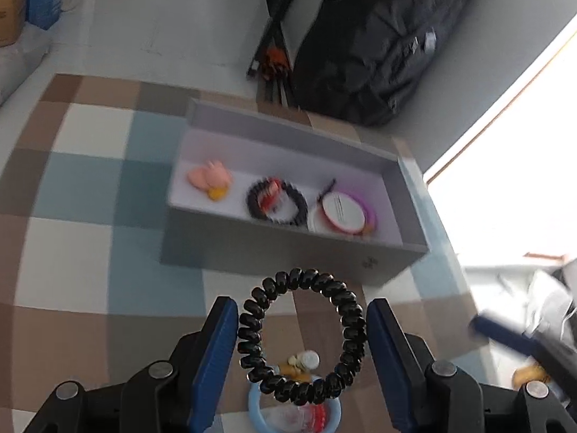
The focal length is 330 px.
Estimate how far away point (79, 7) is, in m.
0.96
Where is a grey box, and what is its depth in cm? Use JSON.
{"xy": [207, 234], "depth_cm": 18.0}
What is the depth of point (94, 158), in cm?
21.7
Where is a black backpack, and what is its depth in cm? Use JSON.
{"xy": [369, 44], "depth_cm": 46.7}
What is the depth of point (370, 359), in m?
0.23
